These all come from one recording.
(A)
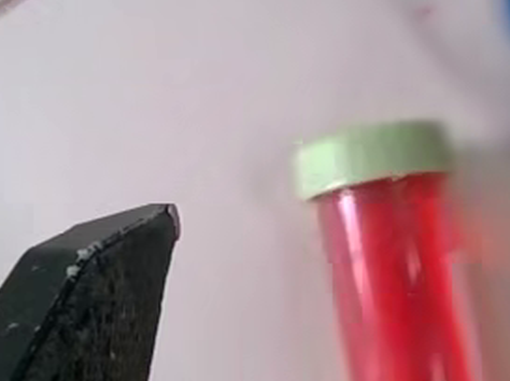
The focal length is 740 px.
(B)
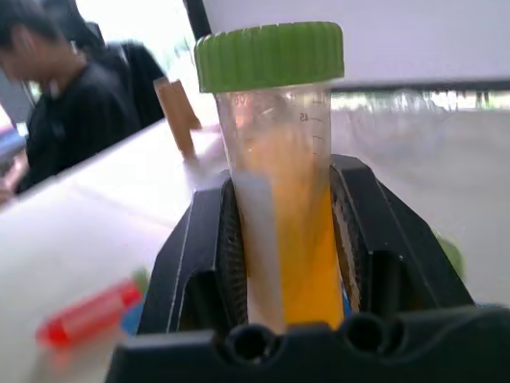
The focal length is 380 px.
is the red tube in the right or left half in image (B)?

left

